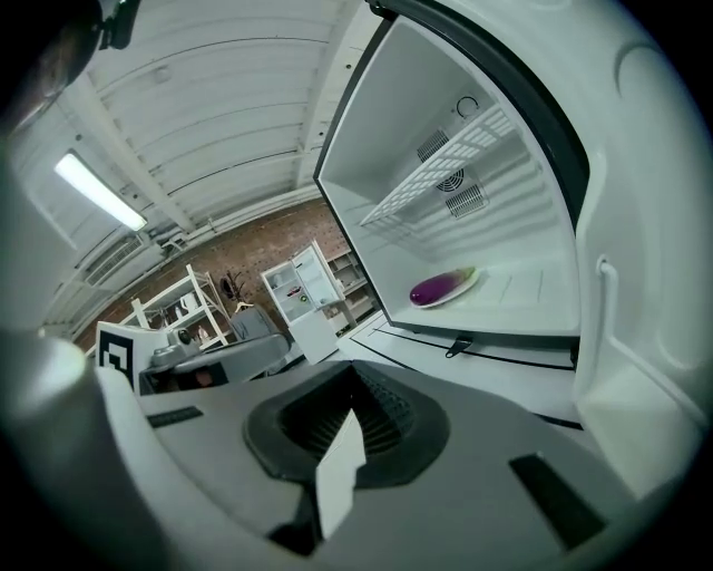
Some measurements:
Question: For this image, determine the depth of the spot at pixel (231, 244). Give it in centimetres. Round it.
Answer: 248 centimetres

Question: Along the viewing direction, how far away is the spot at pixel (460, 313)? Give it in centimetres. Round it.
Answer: 28 centimetres

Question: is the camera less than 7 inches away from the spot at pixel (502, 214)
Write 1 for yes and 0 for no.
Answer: 0

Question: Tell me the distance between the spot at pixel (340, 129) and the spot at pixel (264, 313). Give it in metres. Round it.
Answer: 2.45 metres

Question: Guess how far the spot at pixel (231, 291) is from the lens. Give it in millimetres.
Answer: 2112 millimetres

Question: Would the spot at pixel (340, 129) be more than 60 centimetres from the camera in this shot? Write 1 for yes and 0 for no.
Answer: 0

